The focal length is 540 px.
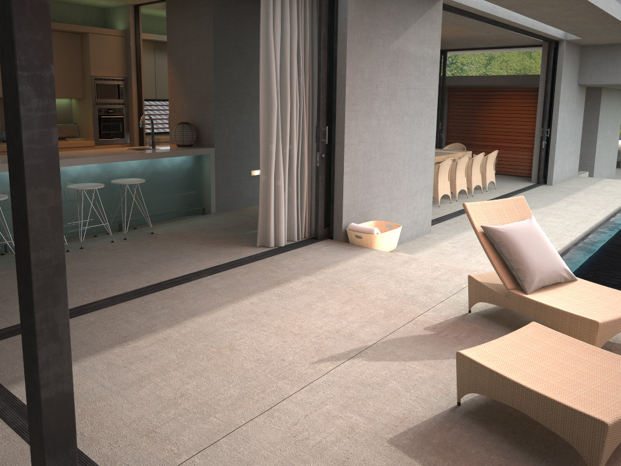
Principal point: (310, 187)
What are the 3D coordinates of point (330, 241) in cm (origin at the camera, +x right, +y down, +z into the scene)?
(23, 61, 605)

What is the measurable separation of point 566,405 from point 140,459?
188 cm

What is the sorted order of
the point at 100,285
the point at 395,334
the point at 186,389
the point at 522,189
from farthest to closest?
the point at 522,189 → the point at 100,285 → the point at 395,334 → the point at 186,389

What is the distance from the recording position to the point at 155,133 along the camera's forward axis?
9.74 metres

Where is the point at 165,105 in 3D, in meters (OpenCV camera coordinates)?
(-2.67, -1.51, 9.87)

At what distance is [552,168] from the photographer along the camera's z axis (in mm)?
12357

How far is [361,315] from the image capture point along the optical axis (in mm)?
3980

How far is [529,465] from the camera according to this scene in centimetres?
236

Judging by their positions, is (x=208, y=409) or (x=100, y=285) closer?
(x=208, y=409)

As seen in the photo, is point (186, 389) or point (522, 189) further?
point (522, 189)

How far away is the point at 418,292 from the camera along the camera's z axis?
14.7ft

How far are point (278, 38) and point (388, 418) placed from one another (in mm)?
3914

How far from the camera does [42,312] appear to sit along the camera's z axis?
1881 mm

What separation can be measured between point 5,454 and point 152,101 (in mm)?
7930

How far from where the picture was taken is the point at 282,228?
5714mm

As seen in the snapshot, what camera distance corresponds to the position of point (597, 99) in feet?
50.2

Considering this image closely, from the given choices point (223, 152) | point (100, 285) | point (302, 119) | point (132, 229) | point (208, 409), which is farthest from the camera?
point (223, 152)

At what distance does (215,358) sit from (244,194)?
4.61 meters

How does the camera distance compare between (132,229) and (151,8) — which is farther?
(151,8)

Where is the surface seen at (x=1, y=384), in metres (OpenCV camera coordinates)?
(-1.68, 1.07, 2.92)

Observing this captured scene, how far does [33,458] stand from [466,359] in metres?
1.98

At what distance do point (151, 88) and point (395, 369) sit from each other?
7152 millimetres

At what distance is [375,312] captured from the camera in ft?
13.3
